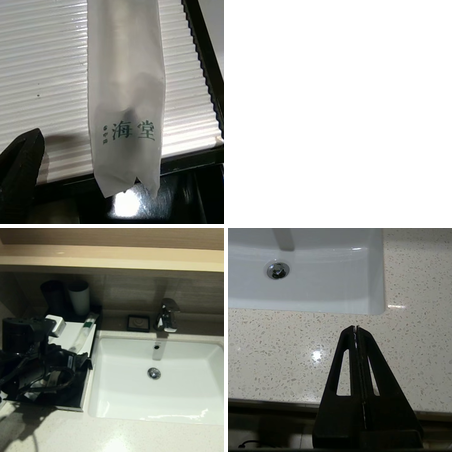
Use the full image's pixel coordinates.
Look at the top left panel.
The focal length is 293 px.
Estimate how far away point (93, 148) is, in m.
0.132
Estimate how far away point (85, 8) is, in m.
0.162
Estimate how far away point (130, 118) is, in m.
0.127
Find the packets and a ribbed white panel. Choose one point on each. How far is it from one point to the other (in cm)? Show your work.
Packets: pixel (124, 93), depth ~ 13.7 cm
Ribbed white panel: pixel (13, 56), depth ~ 15.2 cm
Difference across the image ~ 6.2 cm
Depth difference = 15.2 - 13.7 = 1.5 cm
Distance = sqrt(difference across the image**2 + depth difference**2) = sqrt(6.2**2 + 1.5**2) = 6.4 cm
